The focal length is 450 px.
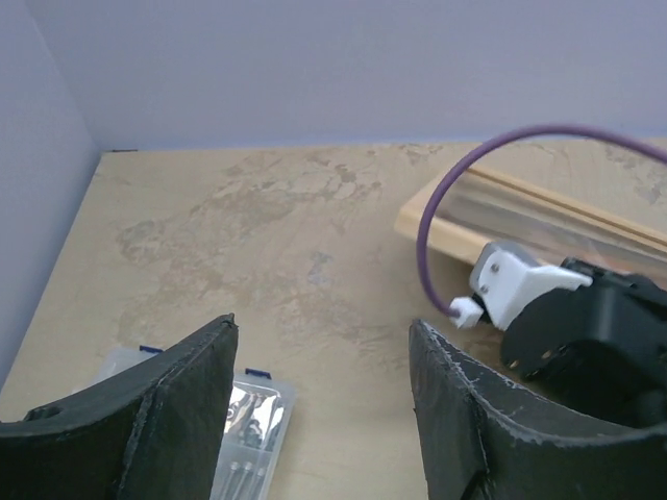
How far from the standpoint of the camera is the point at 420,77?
697 millimetres

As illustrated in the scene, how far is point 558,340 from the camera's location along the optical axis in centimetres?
21.6

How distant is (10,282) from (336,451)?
422 mm

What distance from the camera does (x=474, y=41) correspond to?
65.7cm

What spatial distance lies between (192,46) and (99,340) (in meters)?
0.418

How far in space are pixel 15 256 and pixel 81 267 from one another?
0.074m

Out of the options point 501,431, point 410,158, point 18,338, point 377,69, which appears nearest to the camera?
point 501,431

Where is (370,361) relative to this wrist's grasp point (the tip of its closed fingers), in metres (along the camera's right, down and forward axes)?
(0.045, 0.101, 0.357)

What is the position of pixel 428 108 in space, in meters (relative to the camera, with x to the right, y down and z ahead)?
(0.159, -0.234, 0.740)

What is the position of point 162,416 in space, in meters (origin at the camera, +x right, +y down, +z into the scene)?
(-0.032, 0.031, 0.084)

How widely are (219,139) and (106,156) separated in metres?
0.183

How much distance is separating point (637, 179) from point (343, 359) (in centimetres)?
57.4

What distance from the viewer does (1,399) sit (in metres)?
0.481

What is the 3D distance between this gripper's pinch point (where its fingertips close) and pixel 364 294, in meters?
0.421

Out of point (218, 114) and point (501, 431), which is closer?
point (501, 431)

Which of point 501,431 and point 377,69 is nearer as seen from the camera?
point 501,431

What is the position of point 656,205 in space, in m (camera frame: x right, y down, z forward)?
(0.497, -0.068, 0.668)

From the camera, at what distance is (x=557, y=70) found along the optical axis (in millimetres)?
699

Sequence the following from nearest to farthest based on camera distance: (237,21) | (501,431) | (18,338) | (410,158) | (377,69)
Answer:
(501,431), (18,338), (237,21), (377,69), (410,158)

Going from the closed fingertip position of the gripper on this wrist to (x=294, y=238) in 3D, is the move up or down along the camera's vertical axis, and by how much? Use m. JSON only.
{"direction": "up", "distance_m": 0.042}

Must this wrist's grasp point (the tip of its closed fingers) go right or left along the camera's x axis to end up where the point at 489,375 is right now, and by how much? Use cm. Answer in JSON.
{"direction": "right", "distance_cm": 3.7}

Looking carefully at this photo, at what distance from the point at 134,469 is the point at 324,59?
0.674 metres

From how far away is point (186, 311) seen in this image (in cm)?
55.0

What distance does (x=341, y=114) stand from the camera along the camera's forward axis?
73.8 centimetres

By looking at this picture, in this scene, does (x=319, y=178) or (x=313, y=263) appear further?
(x=319, y=178)

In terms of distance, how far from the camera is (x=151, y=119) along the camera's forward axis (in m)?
0.726

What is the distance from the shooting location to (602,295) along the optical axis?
0.696 feet
